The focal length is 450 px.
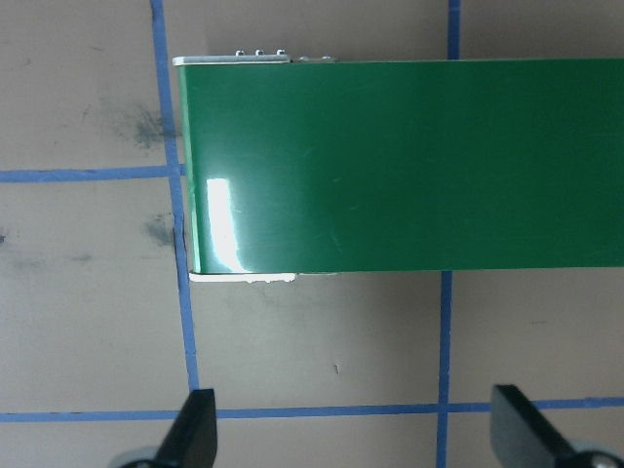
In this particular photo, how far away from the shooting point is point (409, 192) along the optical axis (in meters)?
0.33

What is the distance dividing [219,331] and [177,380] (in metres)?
0.07

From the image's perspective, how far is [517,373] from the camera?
0.43 meters

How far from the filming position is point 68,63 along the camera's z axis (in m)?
0.38

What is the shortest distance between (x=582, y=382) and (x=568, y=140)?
25.1 cm

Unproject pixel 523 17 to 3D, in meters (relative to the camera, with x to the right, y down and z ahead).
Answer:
(0.169, -0.176, 0.369)

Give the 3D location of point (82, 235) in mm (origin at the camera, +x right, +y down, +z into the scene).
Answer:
(-212, 4, 406)

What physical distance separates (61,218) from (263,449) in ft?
0.96

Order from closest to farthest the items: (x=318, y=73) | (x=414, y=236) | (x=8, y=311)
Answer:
(x=318, y=73) → (x=414, y=236) → (x=8, y=311)

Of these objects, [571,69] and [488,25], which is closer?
[571,69]

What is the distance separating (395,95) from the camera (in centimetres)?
31.6

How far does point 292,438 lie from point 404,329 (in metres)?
0.16

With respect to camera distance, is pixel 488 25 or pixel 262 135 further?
pixel 488 25

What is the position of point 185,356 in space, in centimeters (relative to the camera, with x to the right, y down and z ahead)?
(-12.6, 11.9, 42.9)

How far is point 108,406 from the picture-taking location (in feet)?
1.45

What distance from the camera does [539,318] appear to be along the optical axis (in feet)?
1.38

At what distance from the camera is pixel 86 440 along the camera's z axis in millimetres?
448

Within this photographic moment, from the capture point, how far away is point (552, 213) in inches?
13.04

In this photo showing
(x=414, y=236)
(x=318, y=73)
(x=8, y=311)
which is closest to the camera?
(x=318, y=73)

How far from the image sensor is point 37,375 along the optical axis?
43.4 centimetres

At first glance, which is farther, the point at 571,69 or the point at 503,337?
the point at 503,337

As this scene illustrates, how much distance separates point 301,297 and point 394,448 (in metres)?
0.18

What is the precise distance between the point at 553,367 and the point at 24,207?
511 mm
